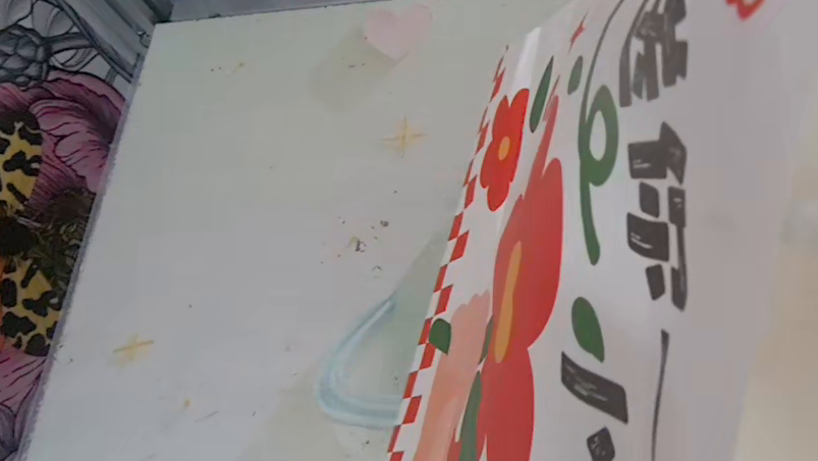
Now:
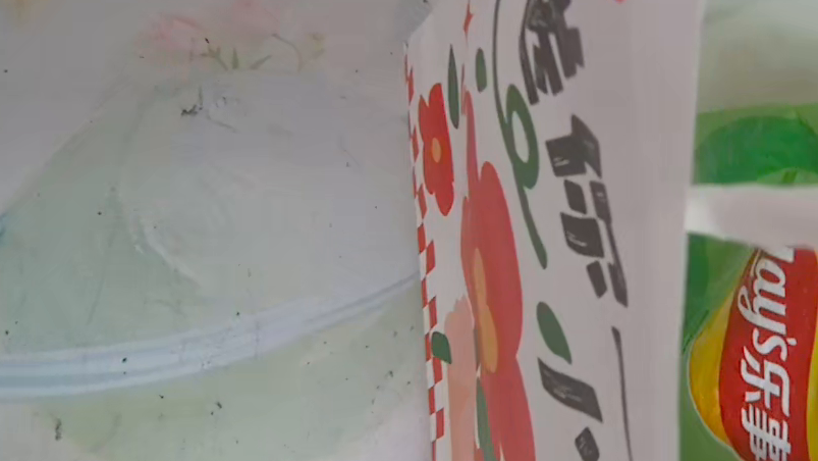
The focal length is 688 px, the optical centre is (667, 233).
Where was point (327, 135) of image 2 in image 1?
hidden
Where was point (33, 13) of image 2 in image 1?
[411, 149]
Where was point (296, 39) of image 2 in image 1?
hidden
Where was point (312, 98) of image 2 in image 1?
hidden
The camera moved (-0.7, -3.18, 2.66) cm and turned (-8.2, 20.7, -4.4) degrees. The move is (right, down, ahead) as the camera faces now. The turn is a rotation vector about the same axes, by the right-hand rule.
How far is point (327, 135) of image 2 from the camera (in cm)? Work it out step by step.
Match in image 1: hidden, so can't triangulate
Depth ≈ 36.7 cm
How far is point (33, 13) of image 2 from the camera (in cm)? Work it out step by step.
Match in image 1: (411, 149)
Lens distortion: small, but non-square pixels can throw off triangulation
Depth ≈ 33.9 cm
